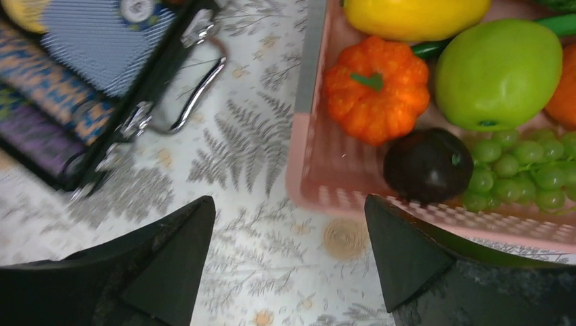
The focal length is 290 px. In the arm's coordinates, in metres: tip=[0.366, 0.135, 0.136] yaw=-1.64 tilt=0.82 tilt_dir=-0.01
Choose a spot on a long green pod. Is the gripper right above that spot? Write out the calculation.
Long green pod: pixel (560, 23)
Where the gripper would land: (295, 189)
Gap right in the picture ≈ 0.202 m
Gap up in the picture ≈ 0.121 m
Picture right, in the arm's axes = (cos(yaw), sin(yaw)) = (cos(-1.64), sin(-1.64)) = (-0.069, -0.998)
Picture up, in the arm's axes = (-sin(yaw), cos(yaw)) = (0.998, -0.069)
Move = gap right * picture right + gap up * picture up = 0.202 * (-0.069, -0.998) + 0.121 * (0.998, -0.069) = (0.107, -0.210) m
New position = tip + move = (0.366, 0.135) + (0.107, -0.210) = (0.473, -0.075) m
Distance to move = sqrt(0.107^2 + (-0.210)^2) = 0.236 m
Lined up (within 0.02 m)? 0.236 >= 0.02, so no
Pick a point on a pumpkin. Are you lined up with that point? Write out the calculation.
Pumpkin: pixel (377, 93)
Where the gripper would land: (295, 189)
Gap right in the picture ≈ 0.060 m
Gap up in the picture ≈ 0.067 m
Picture right, in the arm's axes = (cos(yaw), sin(yaw)) = (cos(-1.64), sin(-1.64)) = (-0.069, -0.998)
Picture up, in the arm's axes = (-sin(yaw), cos(yaw)) = (0.998, -0.069)
Move = gap right * picture right + gap up * picture up = 0.060 * (-0.069, -0.998) + 0.067 * (0.998, -0.069) = (0.063, -0.065) m
New position = tip + move = (0.366, 0.135) + (0.063, -0.065) = (0.429, 0.070) m
Distance to move = sqrt(0.063^2 + (-0.065)^2) = 0.091 m
Lined up (within 0.02 m)? 0.091 >= 0.02, so no
